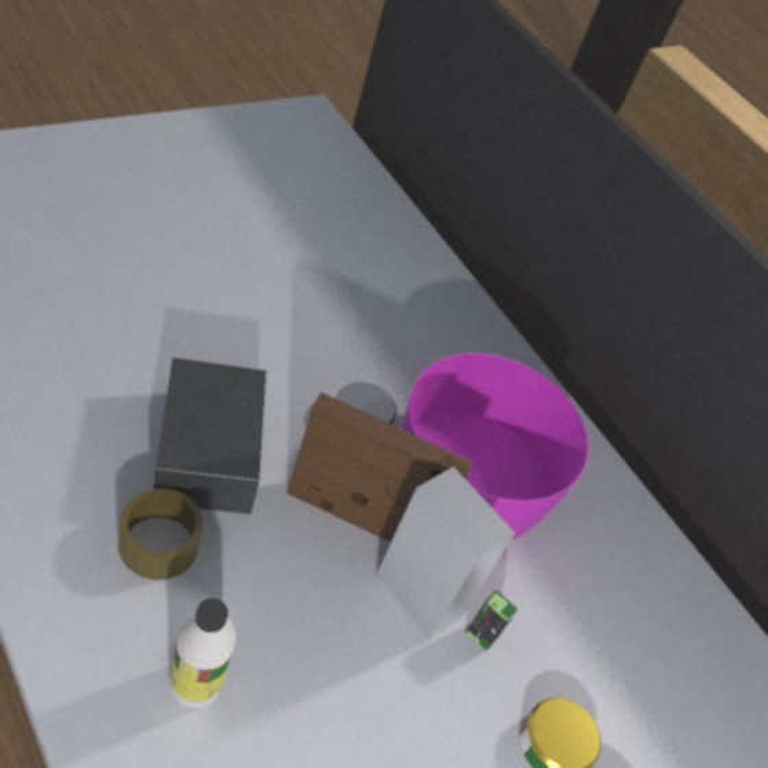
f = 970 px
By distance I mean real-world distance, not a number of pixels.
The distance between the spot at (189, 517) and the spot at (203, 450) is 0.079 m.
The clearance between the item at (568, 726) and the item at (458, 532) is 0.132 m.
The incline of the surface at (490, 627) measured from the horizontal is 90 deg.
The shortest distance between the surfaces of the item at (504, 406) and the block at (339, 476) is 0.016 m.
